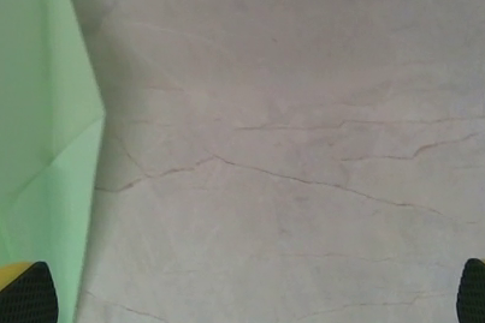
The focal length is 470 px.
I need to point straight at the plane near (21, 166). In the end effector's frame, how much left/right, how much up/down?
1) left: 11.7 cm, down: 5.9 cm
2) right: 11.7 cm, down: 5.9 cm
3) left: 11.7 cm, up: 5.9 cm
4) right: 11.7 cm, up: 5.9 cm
1)
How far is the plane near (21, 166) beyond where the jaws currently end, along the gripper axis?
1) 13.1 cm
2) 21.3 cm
1)
